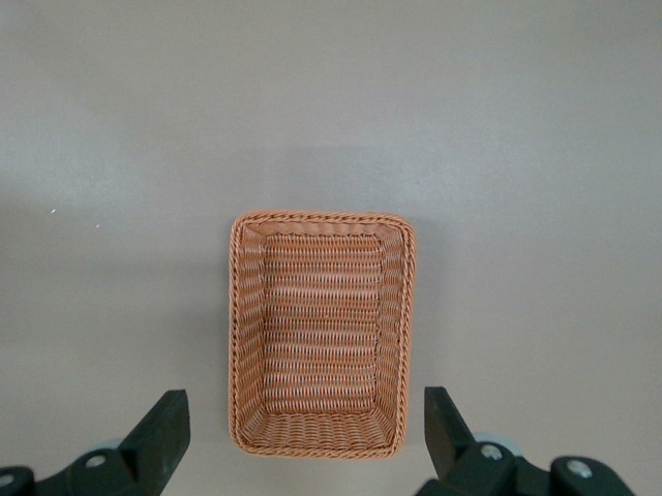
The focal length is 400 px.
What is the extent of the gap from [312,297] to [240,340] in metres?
0.119

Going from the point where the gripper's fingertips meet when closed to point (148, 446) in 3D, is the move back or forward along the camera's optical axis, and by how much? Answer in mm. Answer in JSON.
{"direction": "back", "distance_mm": 48}

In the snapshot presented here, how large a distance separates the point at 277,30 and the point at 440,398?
22.17 inches

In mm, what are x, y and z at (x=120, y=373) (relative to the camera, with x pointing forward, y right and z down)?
(610, -327, 191)

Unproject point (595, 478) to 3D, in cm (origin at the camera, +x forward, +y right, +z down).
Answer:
(9.1, 6.0, 5.3)

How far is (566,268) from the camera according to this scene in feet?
1.895

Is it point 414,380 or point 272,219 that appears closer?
point 272,219

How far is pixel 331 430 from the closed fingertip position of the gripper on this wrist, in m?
0.465

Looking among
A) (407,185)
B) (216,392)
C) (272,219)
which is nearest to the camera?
(272,219)

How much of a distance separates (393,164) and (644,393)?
0.507 meters

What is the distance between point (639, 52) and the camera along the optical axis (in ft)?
1.785

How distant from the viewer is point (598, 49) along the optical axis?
54.5cm

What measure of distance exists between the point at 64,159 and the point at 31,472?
0.606 metres

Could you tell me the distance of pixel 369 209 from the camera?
578mm

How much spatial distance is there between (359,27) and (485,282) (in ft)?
1.326

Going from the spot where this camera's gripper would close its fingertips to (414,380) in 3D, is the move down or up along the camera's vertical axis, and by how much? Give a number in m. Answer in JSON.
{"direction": "down", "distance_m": 0.138}

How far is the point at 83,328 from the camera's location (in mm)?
606

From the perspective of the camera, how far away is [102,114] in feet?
1.884

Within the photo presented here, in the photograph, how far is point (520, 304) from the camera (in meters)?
0.585

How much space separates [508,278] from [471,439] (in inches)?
20.23

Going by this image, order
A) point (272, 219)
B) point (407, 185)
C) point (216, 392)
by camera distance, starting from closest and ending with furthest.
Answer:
point (272, 219) < point (407, 185) < point (216, 392)

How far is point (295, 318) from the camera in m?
0.590

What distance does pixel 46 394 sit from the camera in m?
0.613

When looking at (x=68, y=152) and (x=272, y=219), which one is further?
(x=68, y=152)

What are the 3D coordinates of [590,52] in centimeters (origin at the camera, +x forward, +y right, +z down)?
(54.6, 35.3, -27.2)

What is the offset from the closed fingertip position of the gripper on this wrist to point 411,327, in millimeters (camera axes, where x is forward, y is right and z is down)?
(376, 115, 45)
